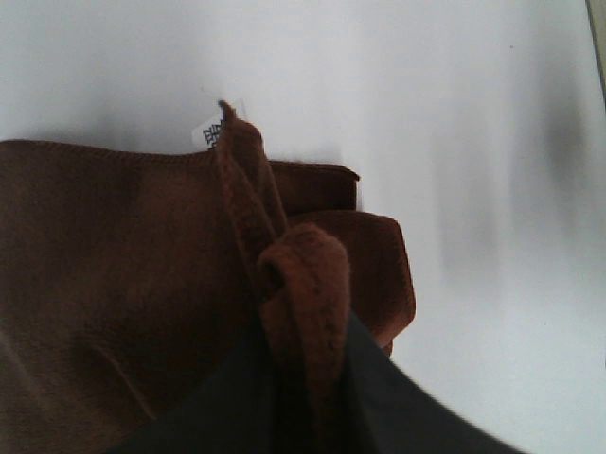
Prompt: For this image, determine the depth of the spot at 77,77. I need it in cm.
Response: 21.0

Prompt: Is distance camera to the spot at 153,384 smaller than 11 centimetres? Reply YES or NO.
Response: NO

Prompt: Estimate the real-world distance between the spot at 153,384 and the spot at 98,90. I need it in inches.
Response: 5.2

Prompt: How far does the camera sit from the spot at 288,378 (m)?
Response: 0.088

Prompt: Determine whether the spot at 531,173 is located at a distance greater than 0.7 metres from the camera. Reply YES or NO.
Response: NO

